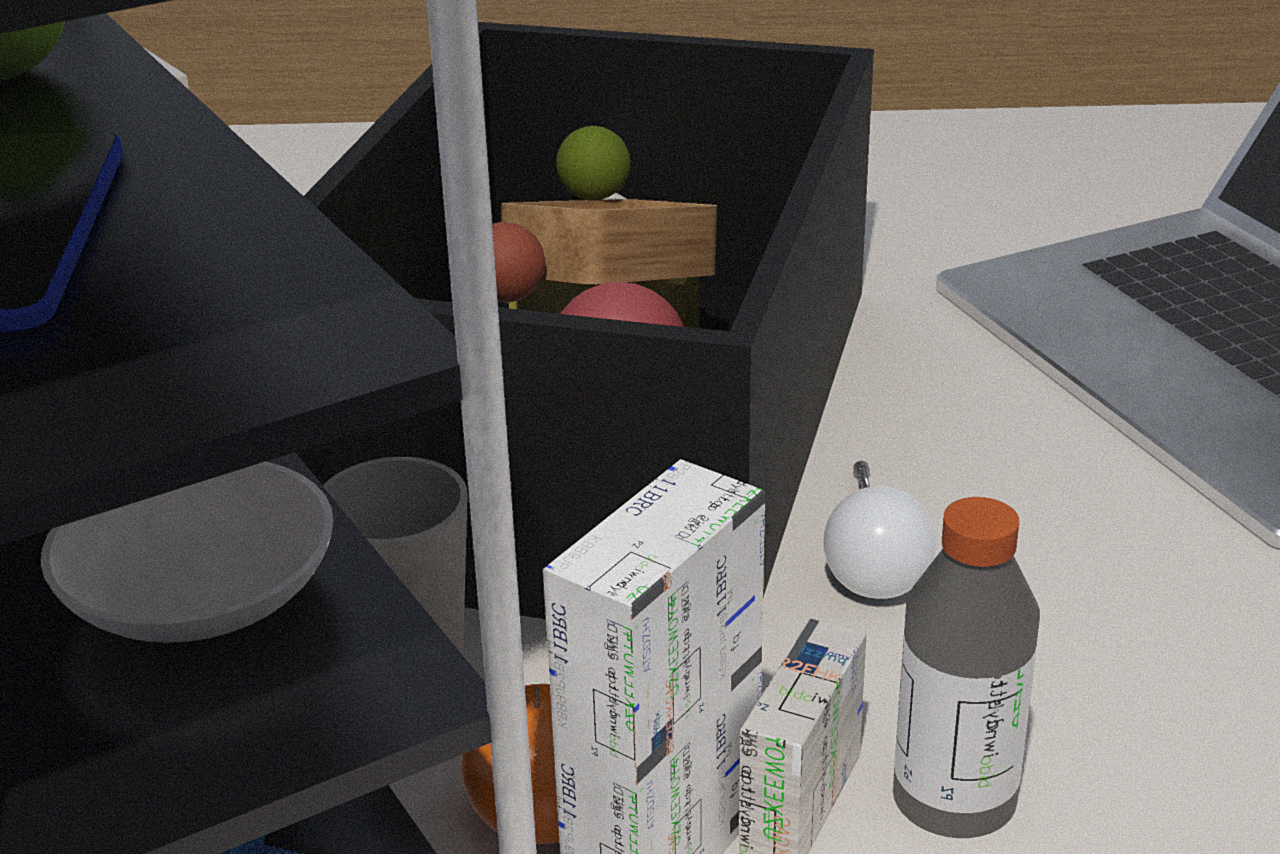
(1) How far is the spot at (x=685, y=644) from where the picture was taken?
(A) 13.1 in
(B) 3.1 in
(C) 27.0 in
(D) 6.3 in
Solution: (C) 27.0 in
(2) Am I right that the bottle near (x=966, y=677) is closer to the camera than the tray near (x=620, y=238), or not?
(A) No
(B) Yes
Solution: (B) Yes
(3) Out of the box near (x=657, y=666) and the bolt near (x=862, y=473), which one is the farther away?
(A) the bolt
(B) the box
Solution: (A) the bolt
(4) The bottle near (x=966, y=677) to the spot at (x=528, y=553), how far?
(A) 15.1 in
(B) 9.9 in
Solution: (B) 9.9 in
(5) If you measured from the camera, would the spot at (x=1174, y=221) or the spot at (x=492, y=346) be closer?
(A) the spot at (x=492, y=346)
(B) the spot at (x=1174, y=221)
Solution: (A) the spot at (x=492, y=346)
